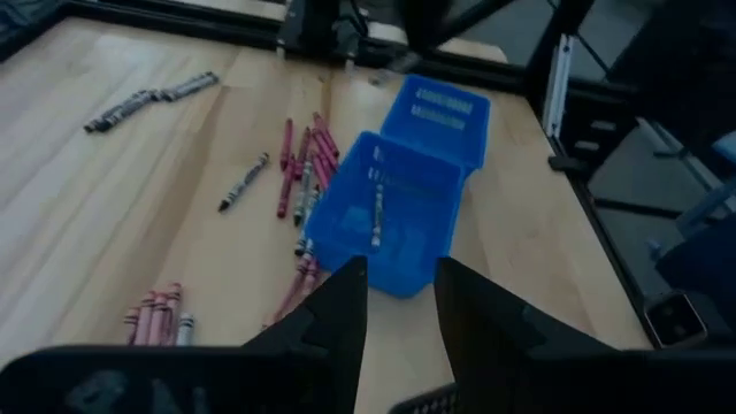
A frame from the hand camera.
If the picture were mirrored horizontally, on which side of the red crayon at (292, 160) would the pink crayon at (146, 304) show up, right or left?
Right

Cutting a taut straight cable from the camera to each object, which object, the red crayon at (292, 160) or the pink crayon at (146, 304), gets the shorter cable?
The pink crayon

Which side of the pink crayon at (146, 304) needs a block so the red crayon at (292, 160) can't slide sideways into it, left or right, from the camera's view?
Right

